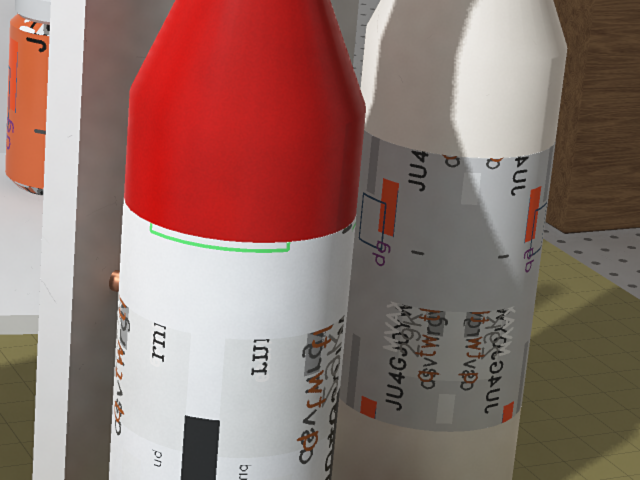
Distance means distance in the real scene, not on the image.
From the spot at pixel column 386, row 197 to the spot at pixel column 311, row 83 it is 5.3 inches.
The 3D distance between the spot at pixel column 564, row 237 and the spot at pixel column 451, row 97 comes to 102.7 inches.
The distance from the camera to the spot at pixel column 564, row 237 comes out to 129.3 inches.
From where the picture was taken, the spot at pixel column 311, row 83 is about 23.4 inches away.
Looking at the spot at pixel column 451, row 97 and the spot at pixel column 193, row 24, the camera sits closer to the spot at pixel column 193, row 24.
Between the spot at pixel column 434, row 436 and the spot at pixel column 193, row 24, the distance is 8.7 inches.
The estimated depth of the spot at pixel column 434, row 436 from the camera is 29.3 inches.
